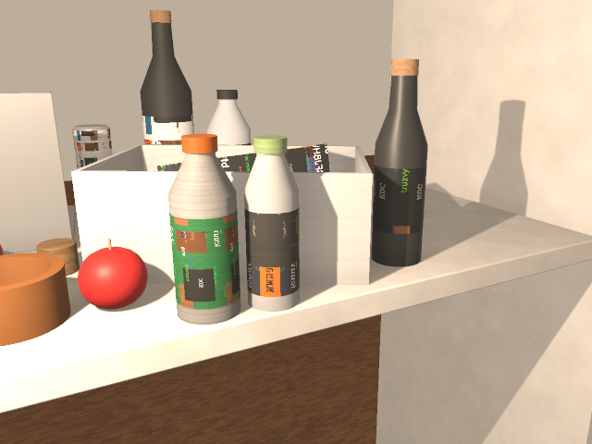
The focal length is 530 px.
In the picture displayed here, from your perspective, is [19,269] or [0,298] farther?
[19,269]

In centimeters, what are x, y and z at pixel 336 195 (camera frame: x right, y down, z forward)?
(4.1, -2.7, 53.2)

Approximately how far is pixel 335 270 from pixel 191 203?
181mm

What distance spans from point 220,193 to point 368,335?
1.64m

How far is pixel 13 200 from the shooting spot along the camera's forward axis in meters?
0.62

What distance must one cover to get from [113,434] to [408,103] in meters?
1.31

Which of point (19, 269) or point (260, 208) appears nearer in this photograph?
point (260, 208)

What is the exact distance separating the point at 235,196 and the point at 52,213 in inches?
11.46

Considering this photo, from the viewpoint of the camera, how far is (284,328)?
0.50 m

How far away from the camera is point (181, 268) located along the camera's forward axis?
1.534 feet

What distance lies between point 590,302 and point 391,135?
43.9cm

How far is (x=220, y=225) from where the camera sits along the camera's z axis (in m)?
0.46

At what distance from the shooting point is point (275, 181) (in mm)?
470

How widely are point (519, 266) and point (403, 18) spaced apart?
63.4 cm

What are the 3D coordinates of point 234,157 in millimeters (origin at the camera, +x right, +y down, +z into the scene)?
(-71, -75, 619)

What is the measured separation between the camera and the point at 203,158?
1.483 ft

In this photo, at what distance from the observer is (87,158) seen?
2.691ft

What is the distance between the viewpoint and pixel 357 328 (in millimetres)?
2040

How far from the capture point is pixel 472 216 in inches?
31.95

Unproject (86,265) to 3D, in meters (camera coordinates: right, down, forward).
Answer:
(-0.189, 0.039, 0.490)
